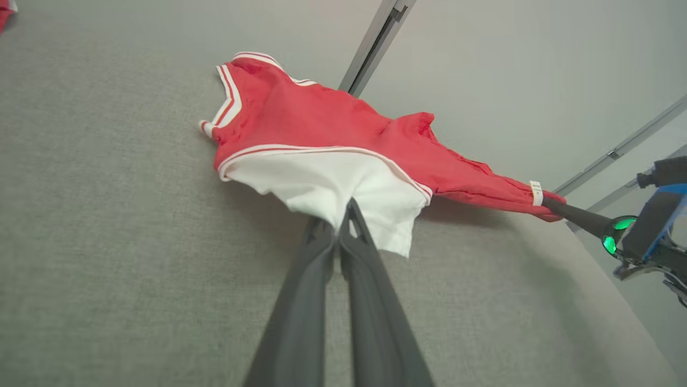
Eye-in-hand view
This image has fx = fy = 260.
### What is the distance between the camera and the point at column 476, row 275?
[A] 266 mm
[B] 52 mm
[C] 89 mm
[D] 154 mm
[A]

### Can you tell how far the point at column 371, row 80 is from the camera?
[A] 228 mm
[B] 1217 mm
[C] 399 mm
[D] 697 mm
[D]

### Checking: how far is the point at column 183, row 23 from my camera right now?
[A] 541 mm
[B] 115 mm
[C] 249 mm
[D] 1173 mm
[A]

